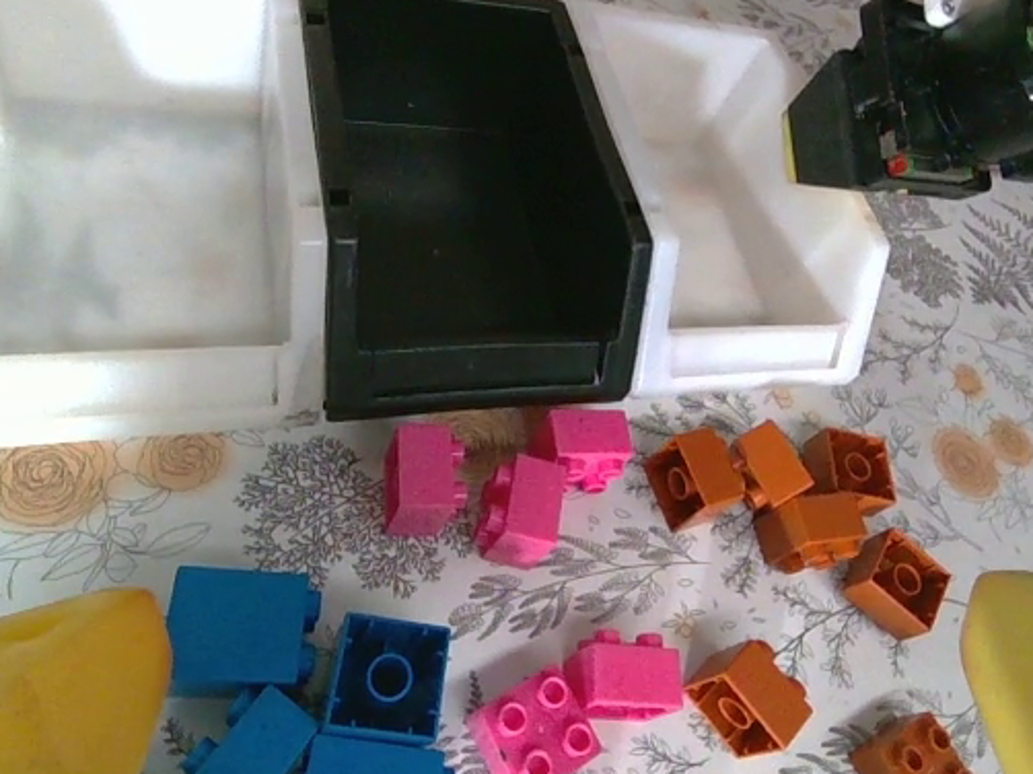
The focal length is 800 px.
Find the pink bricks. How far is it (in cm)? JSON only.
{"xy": [519, 503], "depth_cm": 28.3}
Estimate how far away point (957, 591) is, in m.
0.364
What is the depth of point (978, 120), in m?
0.291
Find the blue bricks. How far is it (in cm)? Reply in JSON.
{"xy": [377, 676], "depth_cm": 23.3}
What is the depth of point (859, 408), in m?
0.404
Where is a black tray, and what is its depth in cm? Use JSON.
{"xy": [472, 373], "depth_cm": 29.7}
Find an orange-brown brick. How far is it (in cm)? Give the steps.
Position in the image: (778, 495)
Edge pixels: (749, 433), (787, 502)
Apparent size = √((787 - 749)² + (502 - 433)²) = 79 px
True size ≈ 3.1 cm
Depth = focal length · true size / apparent size = 800 · 3.1 / 79 = 31.4 cm
